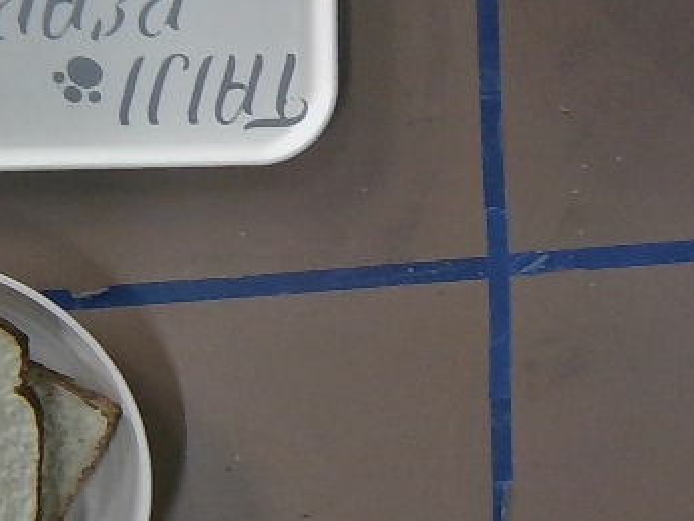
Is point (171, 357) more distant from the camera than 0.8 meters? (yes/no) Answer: no
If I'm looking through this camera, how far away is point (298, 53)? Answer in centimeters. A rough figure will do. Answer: 40
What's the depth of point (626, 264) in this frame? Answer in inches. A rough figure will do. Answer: 17
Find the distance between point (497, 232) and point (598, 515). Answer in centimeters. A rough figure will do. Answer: 14
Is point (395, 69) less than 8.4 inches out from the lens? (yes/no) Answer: no
